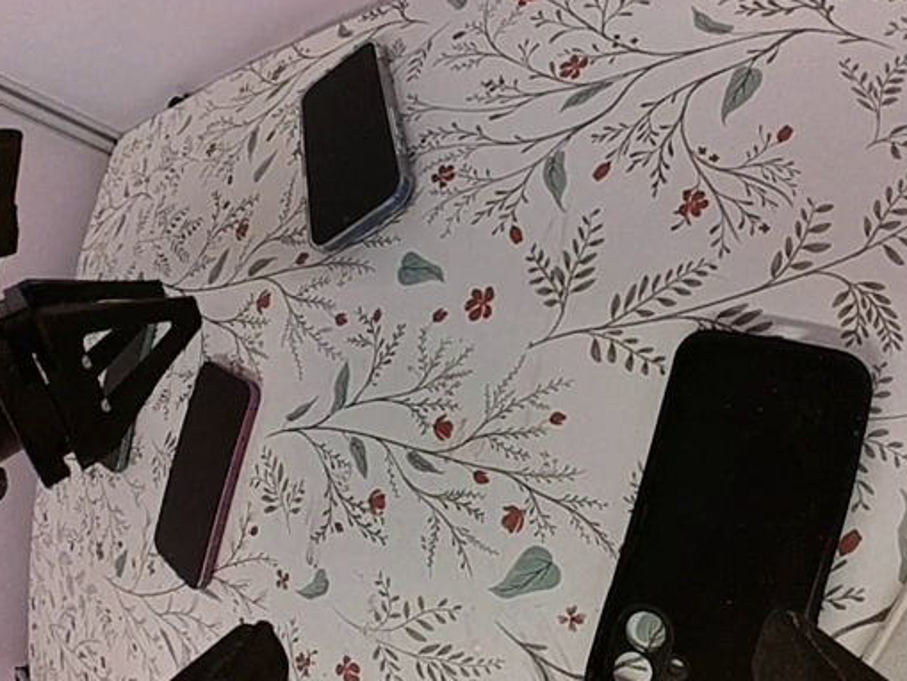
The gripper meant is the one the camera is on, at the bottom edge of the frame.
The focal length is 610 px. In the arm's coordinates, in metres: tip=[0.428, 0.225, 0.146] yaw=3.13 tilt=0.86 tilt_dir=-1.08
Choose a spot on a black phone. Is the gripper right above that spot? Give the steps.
Black phone: pixel (738, 541)
Where the gripper would land: (696, 579)
Offset right in the picture ≈ 0.017 m
Offset up in the picture ≈ 0.013 m
Picture right, in the arm's axes = (cos(yaw), sin(yaw)) = (cos(3.13), sin(3.13)) = (-1.000, 0.012)
Picture up, in the arm's axes = (-sin(yaw), cos(yaw)) = (-0.012, -1.000)
Move = offset right * picture right + offset up * picture up = 0.017 * (-1.000, 0.012) + 0.013 * (-0.012, -1.000) = (-0.017, -0.013) m
New position = tip + move = (0.428, 0.225) + (-0.017, -0.013) = (0.411, 0.212) m
Length of the move = sqrt((-0.017)^2 + (-0.013)^2) = 0.021 m
Lined up (within 0.02 m)? 0.021 >= 0.02, so no
